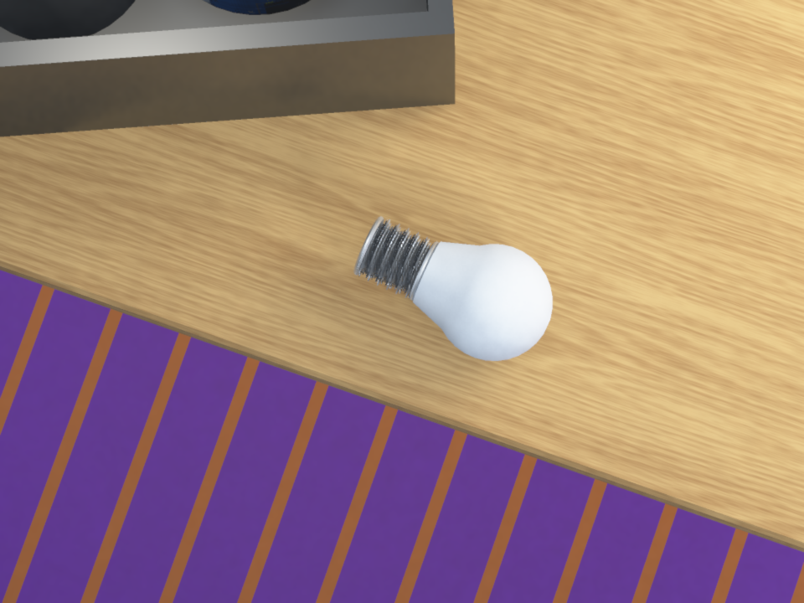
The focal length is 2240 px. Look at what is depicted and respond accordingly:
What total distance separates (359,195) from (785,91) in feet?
0.578

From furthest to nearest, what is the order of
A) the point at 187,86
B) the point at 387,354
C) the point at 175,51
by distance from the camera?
the point at 387,354, the point at 187,86, the point at 175,51

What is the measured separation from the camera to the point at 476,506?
168.8 centimetres

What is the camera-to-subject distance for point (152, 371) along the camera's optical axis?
170.6cm

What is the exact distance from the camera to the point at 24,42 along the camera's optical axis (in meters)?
0.788

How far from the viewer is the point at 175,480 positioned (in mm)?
1696

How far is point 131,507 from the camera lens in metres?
1.694

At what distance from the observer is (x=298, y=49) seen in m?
0.792

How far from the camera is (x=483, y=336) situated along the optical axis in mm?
853

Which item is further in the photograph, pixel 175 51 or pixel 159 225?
pixel 159 225

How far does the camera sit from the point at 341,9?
90.6 cm

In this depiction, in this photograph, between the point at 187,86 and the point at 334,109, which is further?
the point at 334,109

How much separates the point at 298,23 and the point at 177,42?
0.043 meters

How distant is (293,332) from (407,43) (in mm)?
150

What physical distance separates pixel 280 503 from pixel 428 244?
0.820 m

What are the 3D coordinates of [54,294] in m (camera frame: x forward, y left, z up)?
(1.715, 0.266, 0.005)

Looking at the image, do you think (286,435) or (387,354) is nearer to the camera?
(387,354)

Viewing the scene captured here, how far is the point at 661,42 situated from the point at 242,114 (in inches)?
6.73

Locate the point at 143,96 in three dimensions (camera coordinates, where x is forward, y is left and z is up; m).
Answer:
(0.851, 0.098, 0.078)

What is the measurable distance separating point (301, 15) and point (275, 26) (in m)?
0.122

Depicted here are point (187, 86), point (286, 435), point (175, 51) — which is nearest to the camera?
point (175, 51)

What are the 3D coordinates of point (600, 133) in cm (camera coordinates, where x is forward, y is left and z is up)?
(90.1, -8.0, 6.7)

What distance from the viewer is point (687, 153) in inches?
35.39
